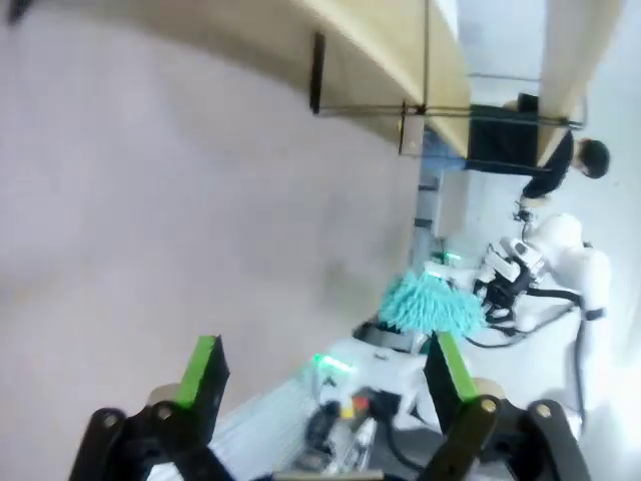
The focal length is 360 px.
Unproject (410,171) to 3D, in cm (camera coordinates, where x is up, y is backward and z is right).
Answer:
(19.9, -94.4, 24.1)

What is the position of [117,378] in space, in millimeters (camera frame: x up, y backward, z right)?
(-119, -276, -182)

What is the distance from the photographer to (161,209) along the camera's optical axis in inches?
12.00

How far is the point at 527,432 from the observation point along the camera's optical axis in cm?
8.3

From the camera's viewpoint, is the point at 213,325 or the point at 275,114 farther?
the point at 275,114

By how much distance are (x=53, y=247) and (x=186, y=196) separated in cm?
13.9

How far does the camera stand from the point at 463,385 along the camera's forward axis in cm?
10.3

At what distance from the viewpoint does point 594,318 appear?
2.122ft

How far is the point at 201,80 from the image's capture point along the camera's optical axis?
1.040ft

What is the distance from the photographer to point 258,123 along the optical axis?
0.401 m

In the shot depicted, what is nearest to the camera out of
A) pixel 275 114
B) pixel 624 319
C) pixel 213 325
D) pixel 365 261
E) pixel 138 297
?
pixel 138 297

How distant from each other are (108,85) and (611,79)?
3.350 meters

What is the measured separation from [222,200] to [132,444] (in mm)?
311

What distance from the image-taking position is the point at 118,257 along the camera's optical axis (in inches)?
10.64

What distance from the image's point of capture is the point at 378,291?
2.819 feet

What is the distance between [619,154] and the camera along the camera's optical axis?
2.107 m

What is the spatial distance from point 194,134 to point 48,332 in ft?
0.722

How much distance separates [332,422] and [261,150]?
927 mm

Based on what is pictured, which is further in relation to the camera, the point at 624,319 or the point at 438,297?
the point at 624,319

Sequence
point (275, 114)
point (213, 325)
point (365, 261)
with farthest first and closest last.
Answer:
1. point (365, 261)
2. point (275, 114)
3. point (213, 325)

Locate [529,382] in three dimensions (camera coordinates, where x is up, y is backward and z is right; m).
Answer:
(-1.088, -2.424, 1.666)

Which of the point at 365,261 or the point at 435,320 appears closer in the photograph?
the point at 435,320

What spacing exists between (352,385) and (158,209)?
0.786 meters
